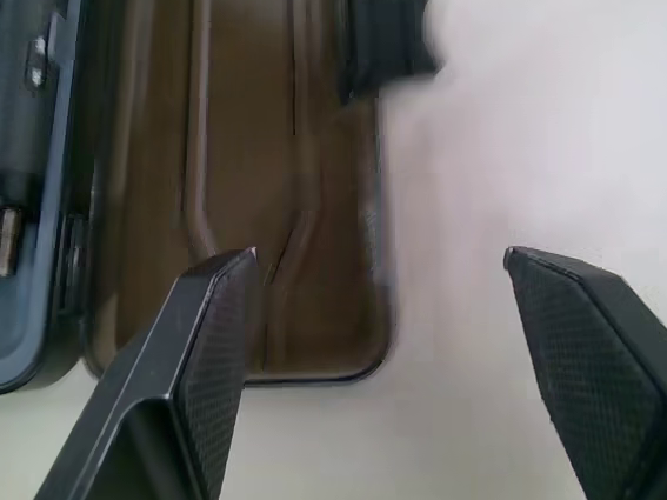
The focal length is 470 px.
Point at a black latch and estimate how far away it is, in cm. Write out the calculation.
Position in the image: (384, 50)
Edges: (337, 26), (422, 22)
Size in pixels = √((422 - 337)² + (26 - 22)²) = 85 px
True size ≈ 2.6 cm
Distance from the camera = focal length · true size / size in pixels = 470 · 2.6 / 85 = 14.4 cm
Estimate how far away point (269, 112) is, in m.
0.145
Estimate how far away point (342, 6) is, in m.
0.143
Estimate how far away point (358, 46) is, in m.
0.136
